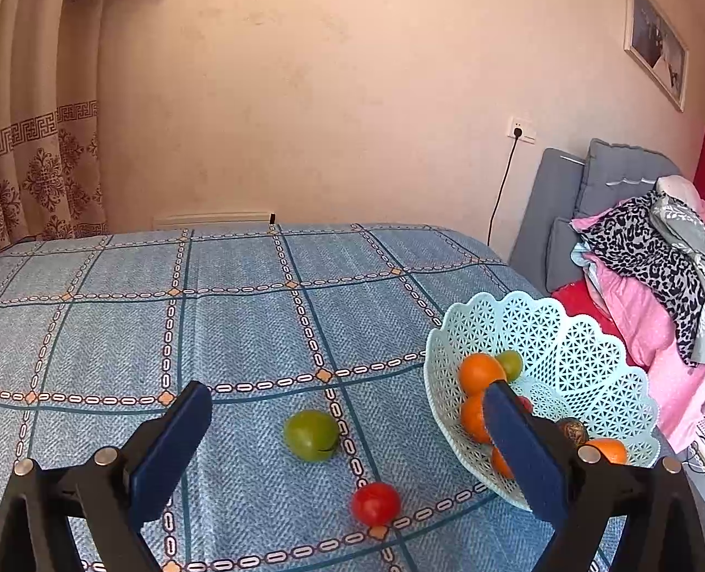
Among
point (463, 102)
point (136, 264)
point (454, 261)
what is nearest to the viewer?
point (136, 264)

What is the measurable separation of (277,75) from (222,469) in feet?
3.340

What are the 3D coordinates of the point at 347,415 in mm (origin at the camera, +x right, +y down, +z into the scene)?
(-3, 95, 238)

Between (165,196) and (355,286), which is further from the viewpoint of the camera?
(165,196)

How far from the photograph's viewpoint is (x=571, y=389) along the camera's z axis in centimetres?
26.2

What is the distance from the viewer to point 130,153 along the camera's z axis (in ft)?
2.722

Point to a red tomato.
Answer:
(376, 503)

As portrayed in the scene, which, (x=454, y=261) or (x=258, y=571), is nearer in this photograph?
(x=258, y=571)

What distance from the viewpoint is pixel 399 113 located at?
103.2 cm

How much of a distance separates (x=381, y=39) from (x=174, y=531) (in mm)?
1203

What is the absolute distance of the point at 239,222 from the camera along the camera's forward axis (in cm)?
108.3

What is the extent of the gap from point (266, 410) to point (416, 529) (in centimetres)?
13.3

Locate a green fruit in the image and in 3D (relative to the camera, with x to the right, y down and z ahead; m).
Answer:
(311,436), at (-0.025, 0.091, 0.191)

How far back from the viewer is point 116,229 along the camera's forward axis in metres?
0.943

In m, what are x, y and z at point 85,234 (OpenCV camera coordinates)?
(-0.846, -0.168, 0.822)

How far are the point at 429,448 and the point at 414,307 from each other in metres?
0.161

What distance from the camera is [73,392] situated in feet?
0.615

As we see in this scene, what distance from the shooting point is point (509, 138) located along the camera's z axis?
3.908 feet

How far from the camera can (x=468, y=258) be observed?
1.500 ft
